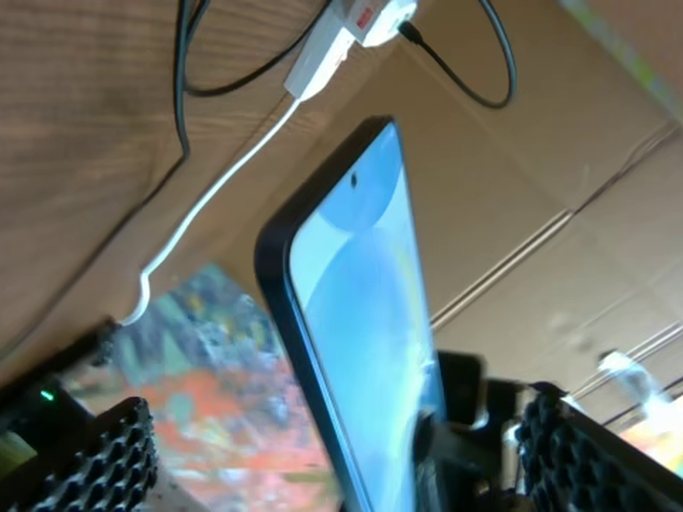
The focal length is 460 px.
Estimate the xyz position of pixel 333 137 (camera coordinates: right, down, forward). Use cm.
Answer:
(-1.6, -22.8, 89.1)

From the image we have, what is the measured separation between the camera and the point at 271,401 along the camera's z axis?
1130 millimetres

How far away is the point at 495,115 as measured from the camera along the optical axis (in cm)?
83.8

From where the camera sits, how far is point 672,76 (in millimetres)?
717

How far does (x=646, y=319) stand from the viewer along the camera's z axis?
2.932 ft

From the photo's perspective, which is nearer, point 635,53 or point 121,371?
point 635,53

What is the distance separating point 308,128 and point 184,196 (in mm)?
311

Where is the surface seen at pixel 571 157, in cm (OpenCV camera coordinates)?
(41.0, -17.7, 83.9)

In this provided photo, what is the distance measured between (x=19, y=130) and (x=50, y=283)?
205 mm

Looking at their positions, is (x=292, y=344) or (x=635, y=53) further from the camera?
(x=635, y=53)

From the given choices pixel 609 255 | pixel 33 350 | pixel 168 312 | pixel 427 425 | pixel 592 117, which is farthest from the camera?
pixel 168 312

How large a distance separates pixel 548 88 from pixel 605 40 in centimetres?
11.1

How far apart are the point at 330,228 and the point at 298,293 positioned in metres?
0.019

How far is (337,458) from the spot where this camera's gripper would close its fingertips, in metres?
0.027

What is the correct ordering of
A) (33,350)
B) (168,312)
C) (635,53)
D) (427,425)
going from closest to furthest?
(427,425) < (33,350) < (635,53) < (168,312)

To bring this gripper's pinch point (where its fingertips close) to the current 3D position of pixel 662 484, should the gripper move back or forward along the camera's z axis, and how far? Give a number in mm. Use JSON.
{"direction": "back", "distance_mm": 33}

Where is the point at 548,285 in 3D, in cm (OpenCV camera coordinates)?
(39.9, 5.6, 90.5)

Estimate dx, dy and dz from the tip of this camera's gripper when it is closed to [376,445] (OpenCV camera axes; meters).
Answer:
(0.014, 0.021, 0.039)

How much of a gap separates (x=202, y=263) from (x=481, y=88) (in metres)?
0.612

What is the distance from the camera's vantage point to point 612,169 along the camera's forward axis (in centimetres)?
83.4

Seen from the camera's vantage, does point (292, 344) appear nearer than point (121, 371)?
Yes

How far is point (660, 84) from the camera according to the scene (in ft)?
2.553

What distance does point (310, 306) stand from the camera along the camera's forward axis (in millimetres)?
95

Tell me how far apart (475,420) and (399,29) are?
13.01 inches

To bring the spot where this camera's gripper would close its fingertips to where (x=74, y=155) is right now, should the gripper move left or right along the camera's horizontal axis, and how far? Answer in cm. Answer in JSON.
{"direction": "left", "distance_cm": 15.0}

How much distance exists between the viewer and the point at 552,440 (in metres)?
0.081

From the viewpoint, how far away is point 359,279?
117 mm
